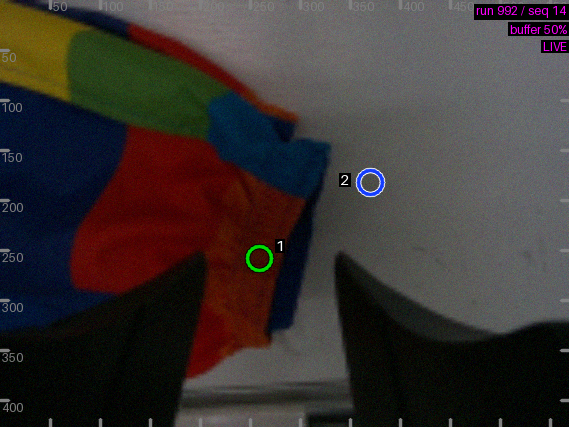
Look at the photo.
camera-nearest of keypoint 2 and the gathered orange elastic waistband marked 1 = gathered orange elastic waistband marked 1
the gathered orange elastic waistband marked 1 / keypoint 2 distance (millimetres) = 98
